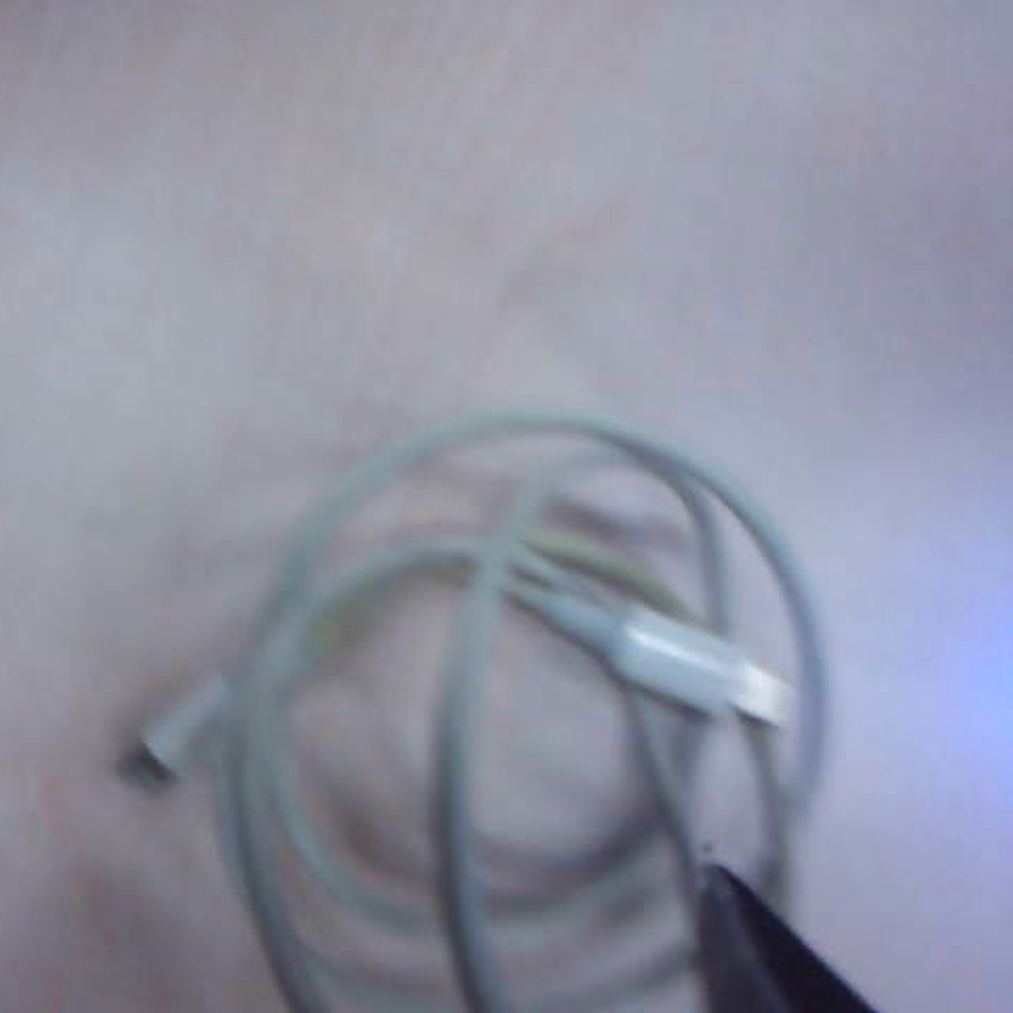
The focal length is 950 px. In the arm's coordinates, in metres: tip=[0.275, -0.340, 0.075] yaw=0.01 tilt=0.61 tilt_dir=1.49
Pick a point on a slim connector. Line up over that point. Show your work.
Slim connector: pixel (165, 748)
Where the gripper would land: (341, 799)
Error right in the picture ≈ -0.025 m
Error up in the picture ≈ 0.007 m
Picture right, in the arm's axes = (cos(yaw), sin(yaw)) = (cos(0.01), sin(0.01)) = (1.000, 0.010)
Picture up, in the arm's axes = (-sin(yaw), cos(yaw)) = (-0.010, 1.000)
Move = error right · picture right + error up · picture up = -0.025 · (1.000, 0.010) + 0.007 · (-0.010, 1.000) = (-0.025, 0.007) m
Target = tip + move = (0.275, -0.340) + (-0.025, 0.007) = (0.250, -0.333) m
Length of the move = √((-0.025)² + 0.007²) = 0.026 m
Lined up before the move (within 0.02 m)? 0.026 ≥ 0.02, so no
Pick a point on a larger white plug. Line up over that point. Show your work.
Larger white plug: pixel (693, 665)
Where the gripper would land: (341, 799)
Error right in the picture ≈ 0.054 m
Error up in the picture ≈ 0.020 m
Picture right, in the arm's axes = (cos(yaw), sin(yaw)) = (cos(0.01), sin(0.01)) = (1.000, 0.010)
Picture up, in the arm's axes = (-sin(yaw), cos(yaw)) = (-0.010, 1.000)
Move = error right · picture right + error up · picture up = 0.054 · (1.000, 0.010) + 0.020 · (-0.010, 1.000) = (0.054, 0.021) m
Target = tip + move = (0.275, -0.340) + (0.054, 0.021) = (0.329, -0.319) m
Length of the move = √(0.054² + 0.021²) = 0.058 m
Lined up before the move (within 0.02 m)? 0.058 ≥ 0.02, so no
